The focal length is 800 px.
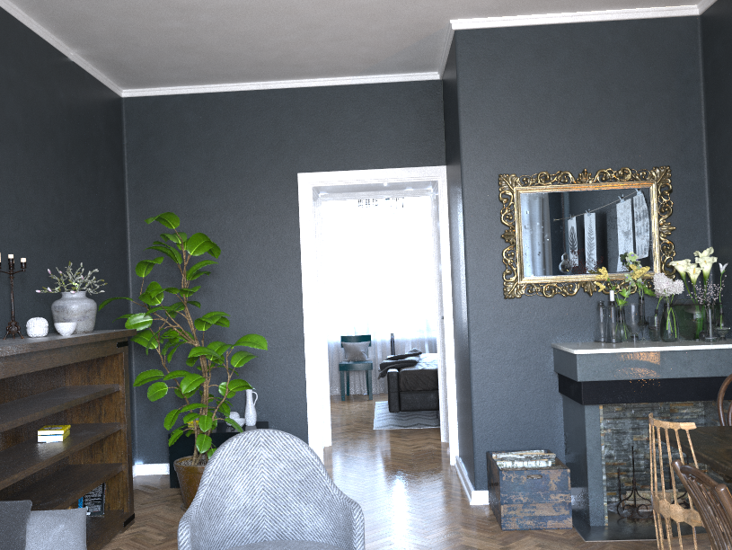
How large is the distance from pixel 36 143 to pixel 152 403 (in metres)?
2.36

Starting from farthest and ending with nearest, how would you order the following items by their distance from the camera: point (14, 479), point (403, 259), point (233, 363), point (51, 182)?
point (403, 259) → point (233, 363) → point (51, 182) → point (14, 479)

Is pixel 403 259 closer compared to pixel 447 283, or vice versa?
pixel 447 283

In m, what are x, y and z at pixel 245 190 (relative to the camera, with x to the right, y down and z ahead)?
(-0.94, -0.66, 6.17)

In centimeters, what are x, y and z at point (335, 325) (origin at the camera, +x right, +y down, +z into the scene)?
(-41, 68, 1068)

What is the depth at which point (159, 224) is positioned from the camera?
20.3ft

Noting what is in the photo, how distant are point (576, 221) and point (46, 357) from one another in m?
3.15

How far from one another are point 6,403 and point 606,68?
13.0 feet

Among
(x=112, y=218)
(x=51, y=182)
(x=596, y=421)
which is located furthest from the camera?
(x=112, y=218)

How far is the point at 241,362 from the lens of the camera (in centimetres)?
510

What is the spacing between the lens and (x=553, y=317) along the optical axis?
16.3ft

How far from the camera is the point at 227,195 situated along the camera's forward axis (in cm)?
617

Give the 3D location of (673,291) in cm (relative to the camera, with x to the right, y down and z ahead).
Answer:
(174, 10, 458)

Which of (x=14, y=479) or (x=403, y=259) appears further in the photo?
(x=403, y=259)

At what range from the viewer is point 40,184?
15.2 feet

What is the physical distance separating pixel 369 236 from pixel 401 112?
4.56 m

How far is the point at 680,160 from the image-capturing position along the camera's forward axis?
496 cm

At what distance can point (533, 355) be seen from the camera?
4954 millimetres

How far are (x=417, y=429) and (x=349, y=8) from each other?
435 cm

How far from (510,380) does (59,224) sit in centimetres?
296

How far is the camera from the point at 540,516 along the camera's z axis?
171 inches

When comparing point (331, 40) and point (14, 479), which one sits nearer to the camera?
point (14, 479)

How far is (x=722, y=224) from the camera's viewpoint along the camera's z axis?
4.77 meters
